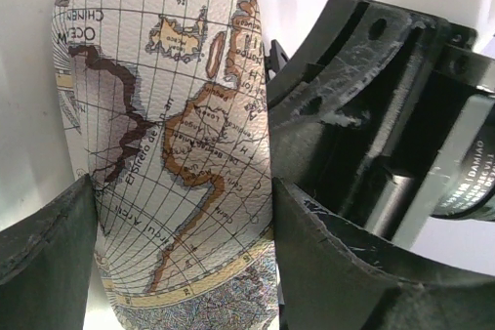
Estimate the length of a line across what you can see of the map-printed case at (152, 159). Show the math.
Physical span ≈ 6.7 cm
Opposite edges: (73, 164), (269, 152)
Span in the image = √((269 − 73)² + (164 − 152)²) = 196 px
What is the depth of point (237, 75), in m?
0.12
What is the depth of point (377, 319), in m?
0.07
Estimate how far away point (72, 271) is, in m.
0.11
